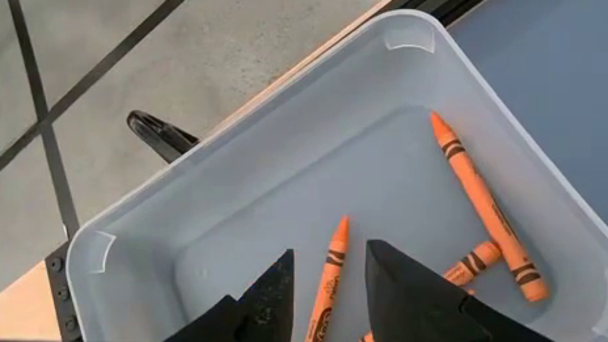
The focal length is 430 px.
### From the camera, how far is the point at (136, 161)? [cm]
144.1

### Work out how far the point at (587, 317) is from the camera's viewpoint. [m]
0.166

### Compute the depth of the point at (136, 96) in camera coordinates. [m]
1.519

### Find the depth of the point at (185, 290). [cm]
23.2

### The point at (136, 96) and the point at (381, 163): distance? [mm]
1481

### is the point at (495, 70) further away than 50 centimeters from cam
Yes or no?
No.

